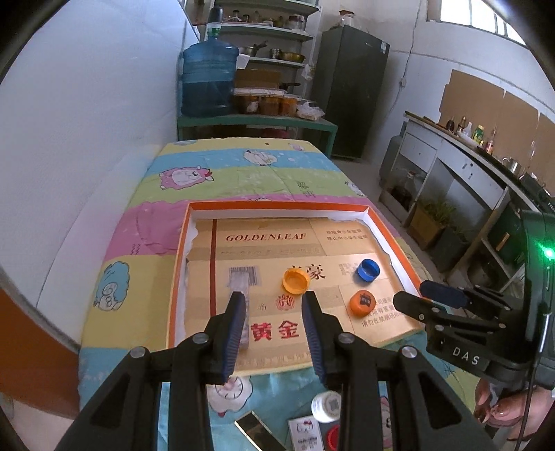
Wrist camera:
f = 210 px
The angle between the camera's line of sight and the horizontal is 39°.
